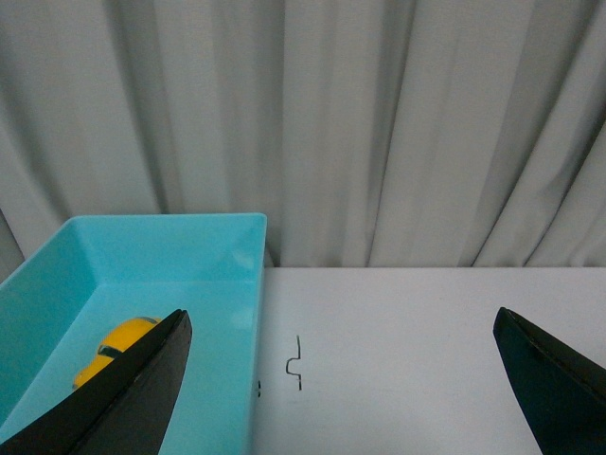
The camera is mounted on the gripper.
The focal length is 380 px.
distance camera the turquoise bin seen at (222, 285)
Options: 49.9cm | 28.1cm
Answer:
49.9cm
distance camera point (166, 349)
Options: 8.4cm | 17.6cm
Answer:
8.4cm
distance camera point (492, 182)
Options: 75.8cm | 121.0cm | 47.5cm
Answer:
47.5cm
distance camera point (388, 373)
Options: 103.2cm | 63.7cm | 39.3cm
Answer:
39.3cm
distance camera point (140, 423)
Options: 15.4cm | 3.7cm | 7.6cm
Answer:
7.6cm
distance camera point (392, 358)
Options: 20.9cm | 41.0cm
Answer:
41.0cm
